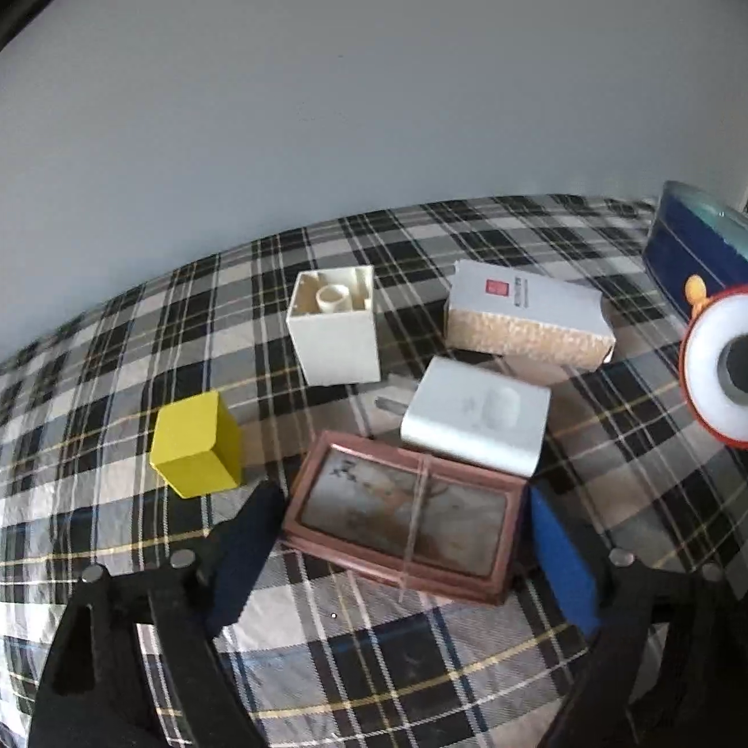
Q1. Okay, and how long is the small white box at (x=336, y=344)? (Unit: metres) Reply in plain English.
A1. The estimate for the length of the small white box at (x=336, y=344) is 0.047 metres.

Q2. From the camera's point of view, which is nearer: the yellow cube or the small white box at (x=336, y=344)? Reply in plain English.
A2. In the comparison between the yellow cube and the small white box at (x=336, y=344), the closer to the camera is the yellow cube.

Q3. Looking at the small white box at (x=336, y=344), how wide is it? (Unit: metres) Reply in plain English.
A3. The real width of the small white box at (x=336, y=344) is roughly 0.031 metres.

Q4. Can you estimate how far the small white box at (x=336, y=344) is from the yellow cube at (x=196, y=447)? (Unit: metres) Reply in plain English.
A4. The yellow cube at (x=196, y=447) and the small white box at (x=336, y=344) sit about 0.063 metres from each other.

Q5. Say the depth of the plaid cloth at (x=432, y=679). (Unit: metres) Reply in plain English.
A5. The distance between the camera and the plaid cloth at (x=432, y=679) comes out to 0.082 metres.

